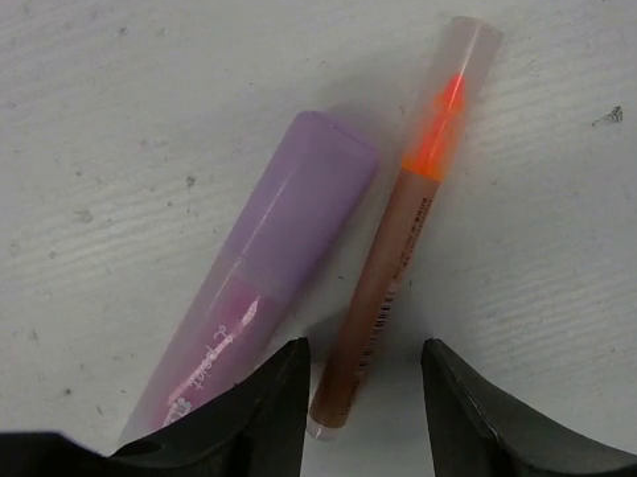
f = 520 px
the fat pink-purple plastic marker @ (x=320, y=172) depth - 12.6 cm
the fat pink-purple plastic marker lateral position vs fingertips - left by 1.1 cm
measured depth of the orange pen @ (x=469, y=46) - 13.2 cm
